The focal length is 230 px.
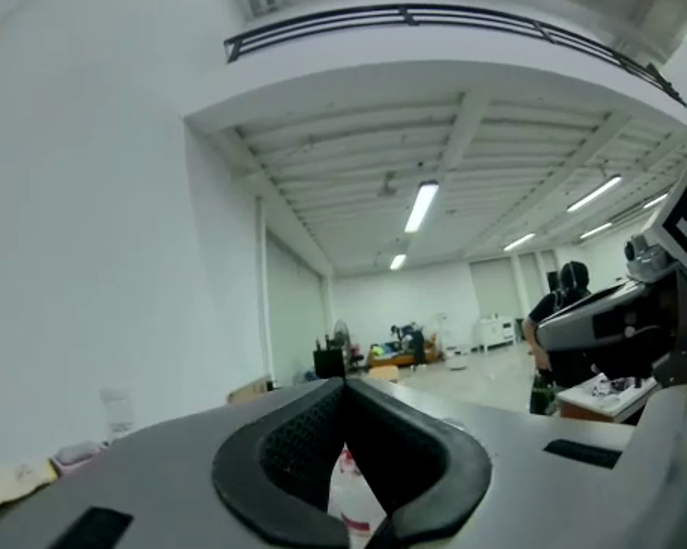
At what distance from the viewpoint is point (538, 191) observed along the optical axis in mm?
2839

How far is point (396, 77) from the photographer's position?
1.07 m

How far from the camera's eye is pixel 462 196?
3055mm

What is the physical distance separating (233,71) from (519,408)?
4.23 meters

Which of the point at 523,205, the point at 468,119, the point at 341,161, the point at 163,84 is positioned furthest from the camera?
the point at 523,205

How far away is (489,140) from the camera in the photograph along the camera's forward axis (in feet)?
6.30

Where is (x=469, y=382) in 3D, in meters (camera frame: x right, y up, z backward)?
(2.178, -1.875, -3.461)

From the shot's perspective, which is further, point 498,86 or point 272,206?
point 272,206

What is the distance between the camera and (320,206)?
3.02m

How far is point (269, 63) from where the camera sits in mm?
1067

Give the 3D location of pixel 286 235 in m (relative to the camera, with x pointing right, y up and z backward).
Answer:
(-0.830, 0.569, -3.223)

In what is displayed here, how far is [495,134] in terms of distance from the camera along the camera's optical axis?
6.012 ft

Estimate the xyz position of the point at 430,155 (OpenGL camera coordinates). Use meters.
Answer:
(0.924, 1.249, -2.158)

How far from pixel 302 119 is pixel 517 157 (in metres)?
2.48

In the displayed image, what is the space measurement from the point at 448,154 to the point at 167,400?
2.86m

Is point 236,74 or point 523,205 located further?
point 523,205

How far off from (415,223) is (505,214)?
2.29m

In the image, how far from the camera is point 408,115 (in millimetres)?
1626

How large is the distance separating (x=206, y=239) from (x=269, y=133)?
3.466 ft

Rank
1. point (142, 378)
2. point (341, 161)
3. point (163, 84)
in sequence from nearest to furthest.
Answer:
point (142, 378)
point (163, 84)
point (341, 161)

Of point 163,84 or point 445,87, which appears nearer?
point 163,84

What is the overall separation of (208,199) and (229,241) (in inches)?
14.34

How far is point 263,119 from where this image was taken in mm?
1528
